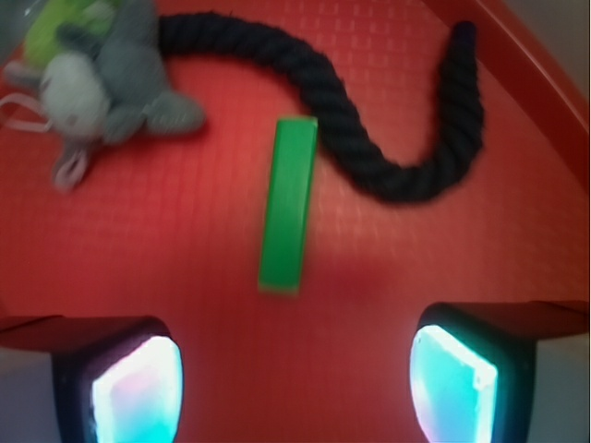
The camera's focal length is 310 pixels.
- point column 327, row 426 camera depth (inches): 5
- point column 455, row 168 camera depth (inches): 5
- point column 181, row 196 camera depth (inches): 6
